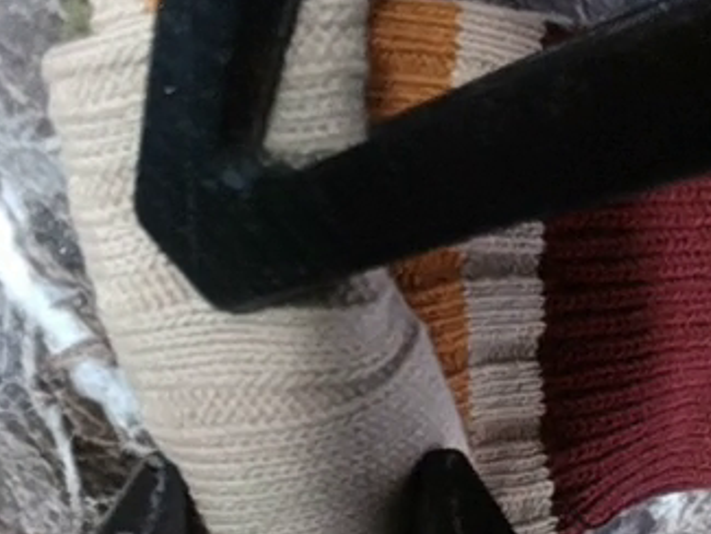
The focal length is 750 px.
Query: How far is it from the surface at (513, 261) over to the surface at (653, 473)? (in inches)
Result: Close to 1.7 inches.
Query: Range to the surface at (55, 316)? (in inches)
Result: 3.5 inches from the camera.
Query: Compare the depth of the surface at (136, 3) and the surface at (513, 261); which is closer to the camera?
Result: Looks like the surface at (136, 3).
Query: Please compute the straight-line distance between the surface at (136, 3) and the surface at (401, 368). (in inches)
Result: I get 1.8 inches.
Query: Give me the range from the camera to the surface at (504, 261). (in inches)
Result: It's about 3.7 inches away.
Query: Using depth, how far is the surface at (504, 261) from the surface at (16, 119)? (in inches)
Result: Approximately 2.5 inches.
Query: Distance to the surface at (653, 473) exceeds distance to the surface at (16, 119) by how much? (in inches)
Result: 0.9 inches behind.
